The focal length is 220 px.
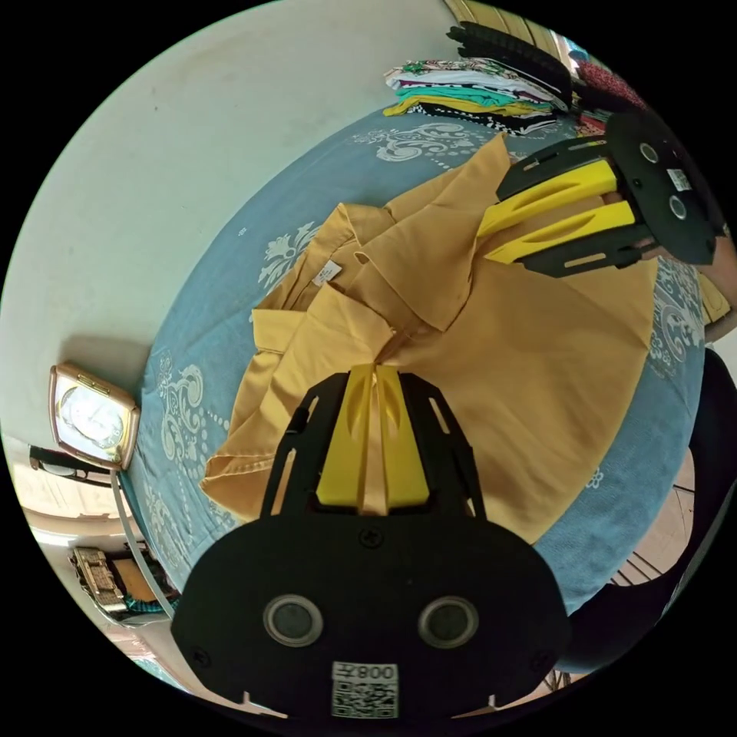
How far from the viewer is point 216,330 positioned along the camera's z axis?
389mm

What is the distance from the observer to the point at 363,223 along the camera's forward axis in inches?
10.61

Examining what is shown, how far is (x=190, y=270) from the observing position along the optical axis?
506mm

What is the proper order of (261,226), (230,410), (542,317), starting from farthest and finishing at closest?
(261,226) → (230,410) → (542,317)

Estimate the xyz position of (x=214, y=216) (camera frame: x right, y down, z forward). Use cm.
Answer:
(-49.4, -49.8, 45.7)

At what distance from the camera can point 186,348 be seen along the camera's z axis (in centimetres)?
42.5

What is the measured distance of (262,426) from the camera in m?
0.29

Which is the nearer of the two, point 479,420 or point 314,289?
point 479,420

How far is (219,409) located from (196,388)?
0.11m

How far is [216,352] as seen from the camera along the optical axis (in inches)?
14.79

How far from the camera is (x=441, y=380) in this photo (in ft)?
0.72

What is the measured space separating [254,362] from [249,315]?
0.12 m

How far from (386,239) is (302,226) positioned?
0.899 feet

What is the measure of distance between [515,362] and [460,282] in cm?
10.7

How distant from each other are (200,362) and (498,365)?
547mm

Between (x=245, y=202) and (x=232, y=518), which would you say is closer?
(x=232, y=518)

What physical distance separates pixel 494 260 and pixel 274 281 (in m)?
0.36

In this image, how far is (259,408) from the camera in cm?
29.3

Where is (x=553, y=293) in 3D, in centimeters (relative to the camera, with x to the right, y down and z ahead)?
(21.2, -9.5, 18.8)

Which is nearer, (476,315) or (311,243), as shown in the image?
(476,315)

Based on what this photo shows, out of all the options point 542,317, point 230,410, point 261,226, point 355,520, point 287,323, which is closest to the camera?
point 355,520

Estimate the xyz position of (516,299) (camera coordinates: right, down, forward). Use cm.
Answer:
(16.5, -8.6, 20.5)

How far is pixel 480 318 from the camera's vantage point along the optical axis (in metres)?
0.22
